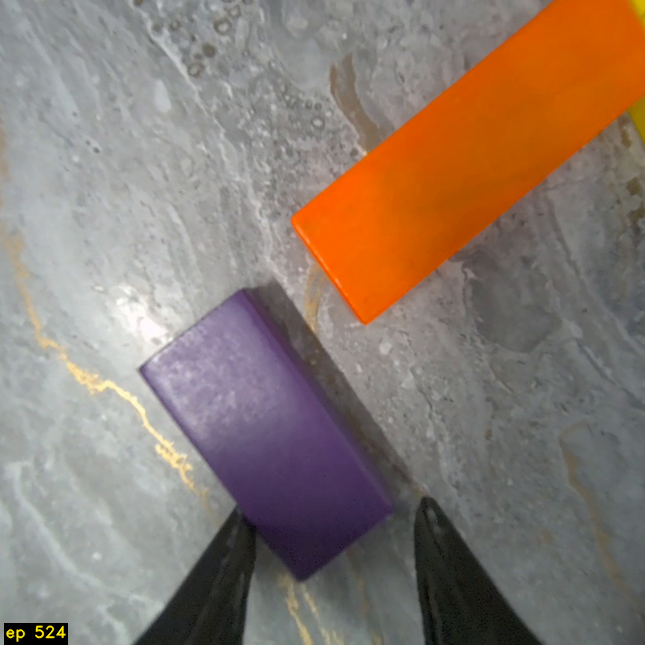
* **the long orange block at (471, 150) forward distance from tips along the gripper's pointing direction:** 3 centimeters
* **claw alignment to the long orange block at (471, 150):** Right: 3 centimeters and up: 8 centimeters
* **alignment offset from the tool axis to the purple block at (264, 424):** Left: 2 centimeters and up: 3 centimeters
